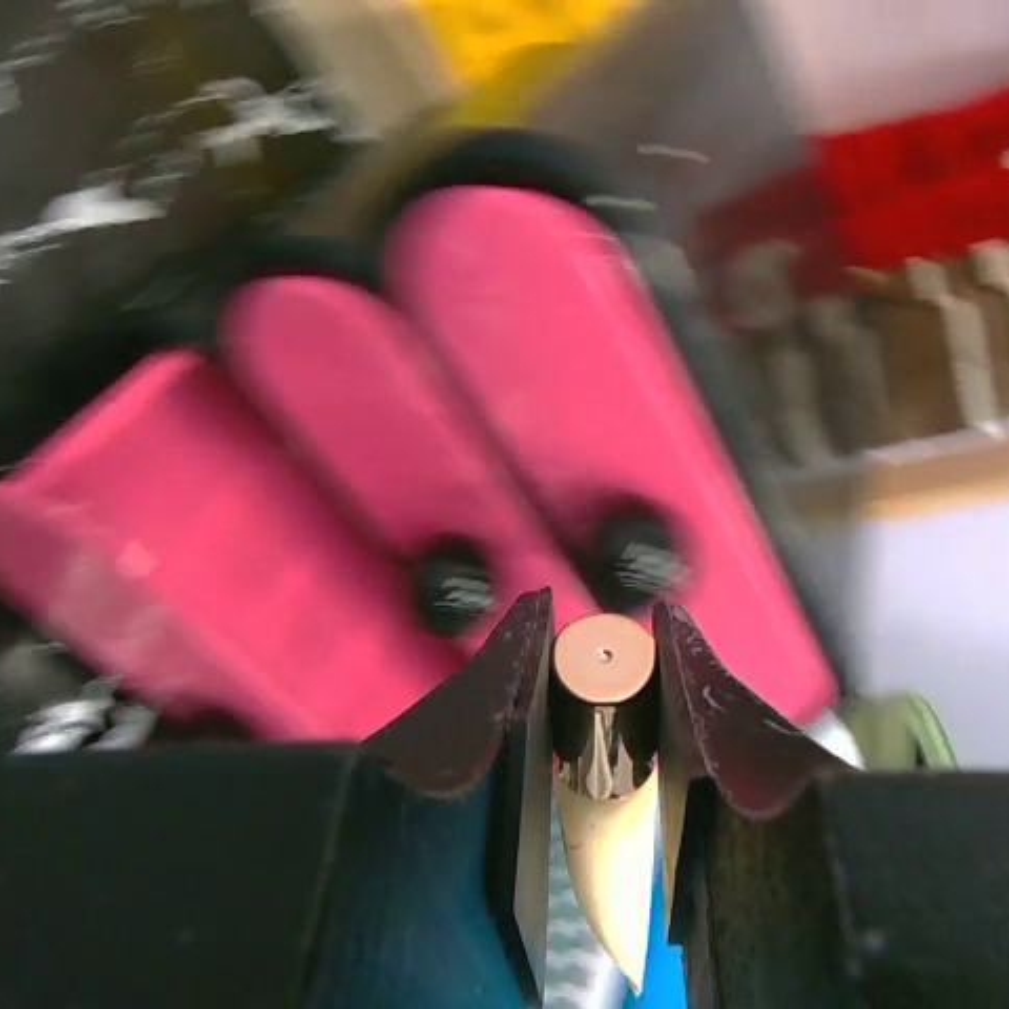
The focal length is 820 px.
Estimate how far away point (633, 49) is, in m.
0.225
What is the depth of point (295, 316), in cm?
19.7
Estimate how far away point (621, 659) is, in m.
0.112
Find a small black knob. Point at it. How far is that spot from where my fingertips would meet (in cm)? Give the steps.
Where the fingertips would meet: at (612, 618), depth ≈ 14.9 cm
Small black knob: at (455, 587), depth ≈ 21.8 cm
Forward = object depth − fingertip depth = 21.8 − 14.9 = 6.9 cm
Right of the fingertips ≈ -4.3 cm
Down from the fingertips ≈ 0.1 cm
Straight-line distance = √(forward² + right² + down²) = √(6.9² + (-4.3)² + 0.1²) = 8.1 cm
